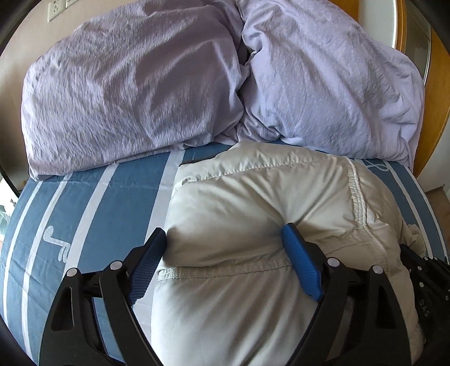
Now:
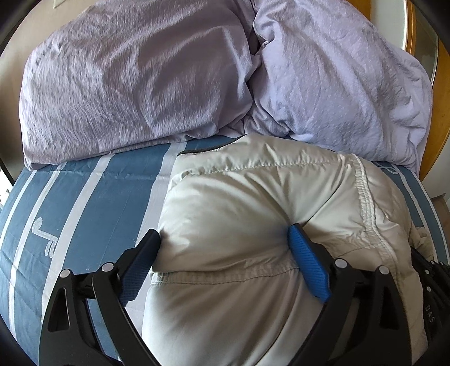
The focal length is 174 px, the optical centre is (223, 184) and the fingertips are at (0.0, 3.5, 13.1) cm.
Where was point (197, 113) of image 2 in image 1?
[192, 124]
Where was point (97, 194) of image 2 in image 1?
[105, 202]
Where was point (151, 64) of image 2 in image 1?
[148, 81]
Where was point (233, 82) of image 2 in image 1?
[224, 93]
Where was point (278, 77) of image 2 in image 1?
[266, 86]
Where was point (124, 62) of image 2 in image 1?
[123, 80]
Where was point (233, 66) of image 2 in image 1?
[224, 78]
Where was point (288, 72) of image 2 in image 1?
[275, 81]
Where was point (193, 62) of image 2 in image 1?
[187, 77]
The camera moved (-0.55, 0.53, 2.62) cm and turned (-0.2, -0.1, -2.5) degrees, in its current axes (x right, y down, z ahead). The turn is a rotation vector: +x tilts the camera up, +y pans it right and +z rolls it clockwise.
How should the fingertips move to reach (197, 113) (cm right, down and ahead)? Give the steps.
In image 1: (192, 124)
Lens distortion: small
Corrected for the turn = (192, 124) rotated by (0.2, 0.1, 2.5) degrees = (195, 122)
Disparity in y = 122 - 113 = 9 px, too small to triangulate
Depth by eye ~ 24.6 cm
Right of the camera ~ -4.1 cm
Down from the camera ~ -10.8 cm
Offset = (right, down, depth) - fingertips = (-4.1, -10.8, 24.6) - (0.0, 3.5, 13.1) = (-4.1, -14.3, 11.5) cm
Would closing now pinch that exact spot? no
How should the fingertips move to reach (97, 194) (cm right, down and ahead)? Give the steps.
In image 1: (105, 202)
Lens distortion: too large to triangulate
Depth by eye ~ 20.4 cm
Right of the camera ~ -18.5 cm
Down from the camera ~ 1.5 cm
Offset = (right, down, depth) - fingertips = (-18.5, 1.5, 20.4) - (0.0, 3.5, 13.1) = (-18.5, -2.0, 7.3) cm
Would closing now pinch that exact spot? no
